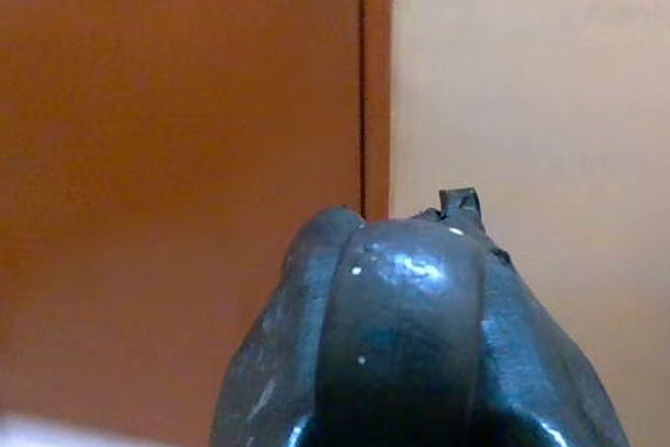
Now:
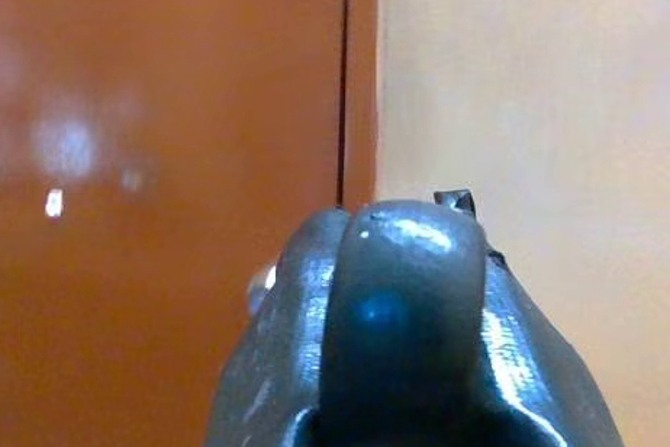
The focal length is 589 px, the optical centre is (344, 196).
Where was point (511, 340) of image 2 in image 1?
on the gripper
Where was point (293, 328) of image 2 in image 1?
on the gripper
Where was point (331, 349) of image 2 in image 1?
on the gripper
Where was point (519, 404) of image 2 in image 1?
on the gripper
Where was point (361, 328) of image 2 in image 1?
on the gripper
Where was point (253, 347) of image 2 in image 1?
on the gripper
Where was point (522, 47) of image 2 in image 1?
out of view
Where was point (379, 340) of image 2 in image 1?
on the gripper
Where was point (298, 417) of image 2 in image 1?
on the gripper
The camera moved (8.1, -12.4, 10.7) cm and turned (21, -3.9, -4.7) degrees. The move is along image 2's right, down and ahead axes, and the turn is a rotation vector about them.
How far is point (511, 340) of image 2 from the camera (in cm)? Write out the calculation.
Match in image 1: it moves with the camera, so can't triangulate
Estimated depth ≈ 6.4 cm
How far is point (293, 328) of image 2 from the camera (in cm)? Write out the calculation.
Match in image 1: it moves with the camera, so can't triangulate
Estimated depth ≈ 6.6 cm
